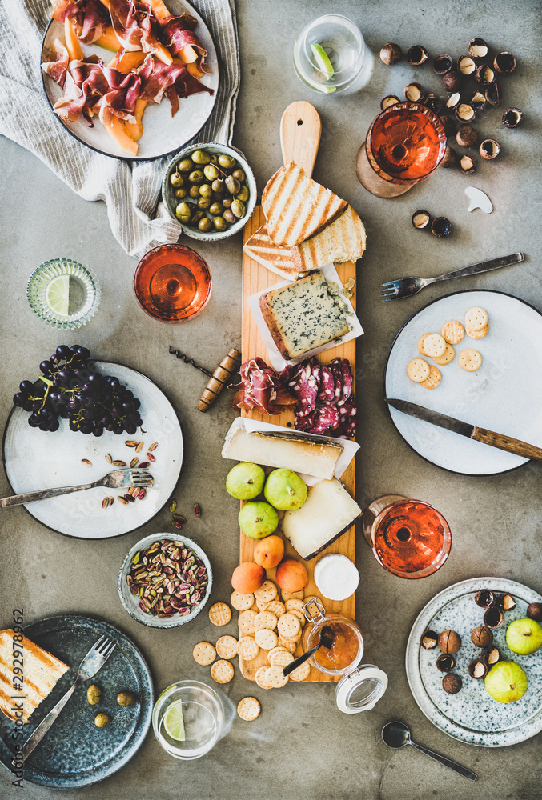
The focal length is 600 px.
Physically, the small spoon at (403, 738) is about 14.1 cm in length.
The maximum extent of the jar of jam is roughly 15.3 cm.
For the glass of rose wine at (400, 149), the width is 9.4 cm.
